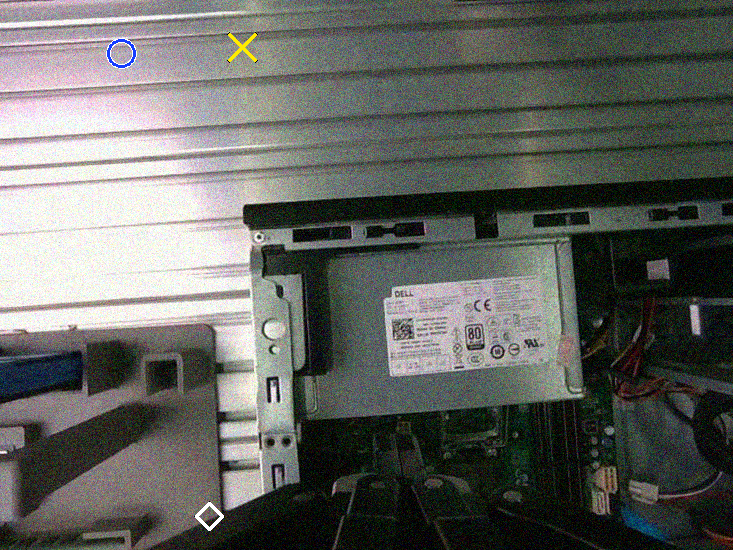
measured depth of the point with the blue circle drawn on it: 380 mm
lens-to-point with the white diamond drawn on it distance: 357 mm
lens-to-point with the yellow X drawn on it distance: 382 mm
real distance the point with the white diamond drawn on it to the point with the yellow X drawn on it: 387 mm
